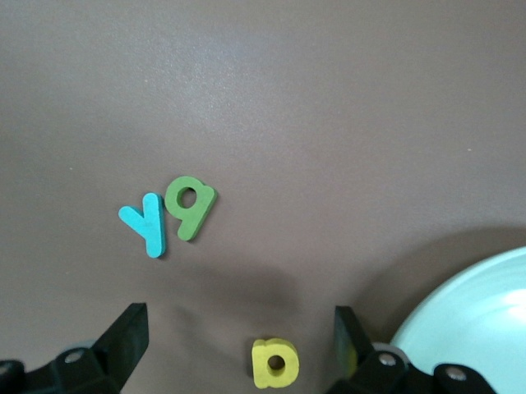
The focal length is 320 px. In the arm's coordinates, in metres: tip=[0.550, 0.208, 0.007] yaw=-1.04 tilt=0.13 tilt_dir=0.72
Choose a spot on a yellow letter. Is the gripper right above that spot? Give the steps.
Yellow letter: pixel (275, 363)
Where the gripper would land: (246, 305)
Error right in the image ≈ 0.017 m
Error up in the image ≈ -0.033 m
Image right, in the arm's axes = (cos(yaw), sin(yaw)) = (cos(-1.04), sin(-1.04)) = (0.506, -0.862)
Image up, in the arm's axes = (-sin(yaw), cos(yaw)) = (0.862, 0.506)
Move = error right * image right + error up * image up = 0.017 * (0.506, -0.862) + (-0.033) * (0.862, 0.506) = (-0.020, -0.031) m
New position = tip + move = (0.550, 0.208) + (-0.020, -0.031) = (0.530, 0.177) m
Length of the move = sqrt((-0.020)^2 + (-0.031)^2) = 0.037 m
Lined up (within 0.02 m)? 0.037 >= 0.02, so no
